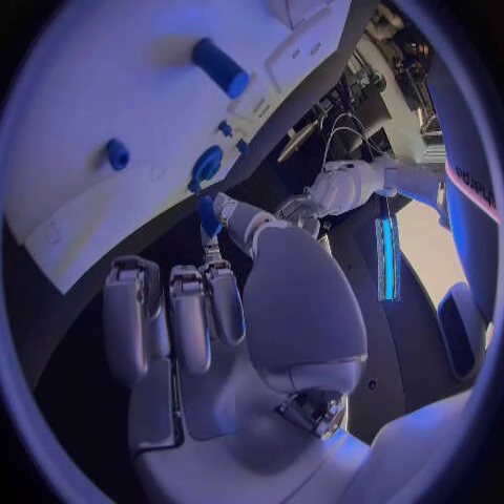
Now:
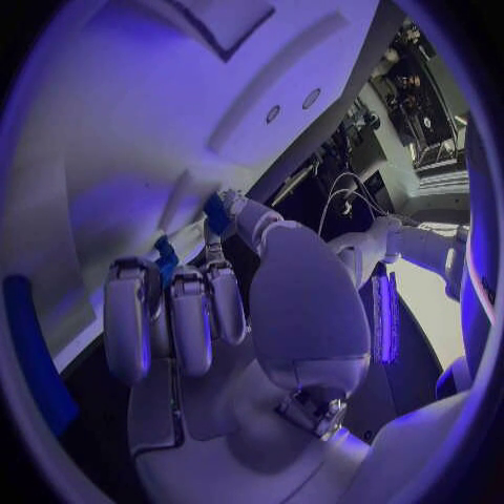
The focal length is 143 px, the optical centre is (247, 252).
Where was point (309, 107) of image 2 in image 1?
[313, 55]
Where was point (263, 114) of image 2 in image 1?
[291, 54]
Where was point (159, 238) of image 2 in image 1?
[223, 120]
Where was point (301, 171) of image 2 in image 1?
[306, 126]
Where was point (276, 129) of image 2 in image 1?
[295, 65]
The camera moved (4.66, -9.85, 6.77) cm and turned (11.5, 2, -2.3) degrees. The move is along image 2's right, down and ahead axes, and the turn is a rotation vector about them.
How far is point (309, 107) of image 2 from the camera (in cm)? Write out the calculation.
In image 1: (313, 55)
Lens distortion: too large to triangulate
Estimated depth: about 10.1 cm
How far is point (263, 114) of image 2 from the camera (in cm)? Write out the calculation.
In image 1: (291, 54)
Lens distortion: too large to triangulate
Estimated depth: about 7.5 cm
